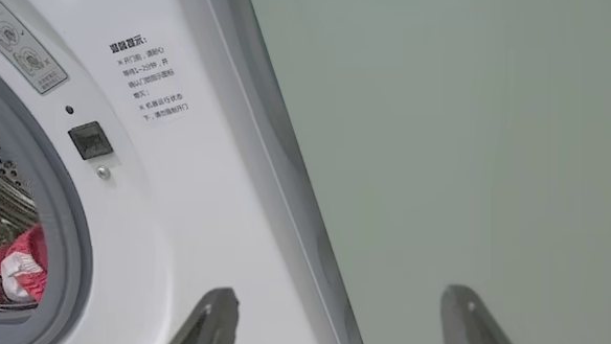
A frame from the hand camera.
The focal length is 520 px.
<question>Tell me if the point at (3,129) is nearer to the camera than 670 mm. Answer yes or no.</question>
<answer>yes</answer>
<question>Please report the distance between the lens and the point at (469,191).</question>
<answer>Close to 359 mm.</answer>
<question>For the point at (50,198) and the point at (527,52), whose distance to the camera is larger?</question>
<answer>My answer is the point at (50,198).</answer>
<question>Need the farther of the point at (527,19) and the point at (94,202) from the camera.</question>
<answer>the point at (94,202)</answer>
